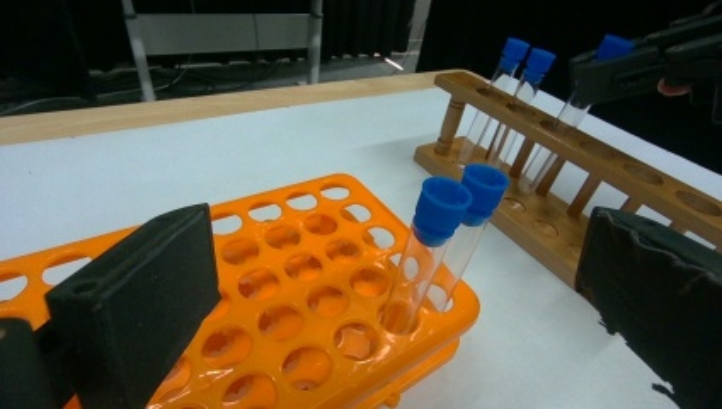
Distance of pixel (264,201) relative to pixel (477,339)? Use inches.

about 5.8 inches

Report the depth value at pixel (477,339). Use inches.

about 8.4 inches

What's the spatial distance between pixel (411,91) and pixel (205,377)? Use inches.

about 19.5 inches

